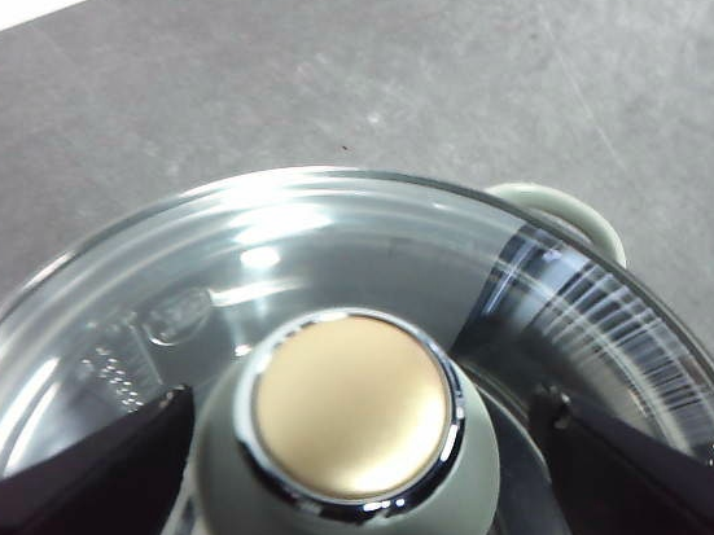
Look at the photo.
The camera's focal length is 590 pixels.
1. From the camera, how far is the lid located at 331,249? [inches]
It's roughly 9.1 in from the lens.
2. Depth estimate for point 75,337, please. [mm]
Approximately 195 mm.
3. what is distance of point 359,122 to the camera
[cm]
It's roughly 45.7 cm from the lens.
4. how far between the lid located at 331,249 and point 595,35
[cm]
It's about 42.7 cm.
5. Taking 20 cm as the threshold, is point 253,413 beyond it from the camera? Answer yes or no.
No.
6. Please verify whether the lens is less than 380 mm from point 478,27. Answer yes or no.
No.
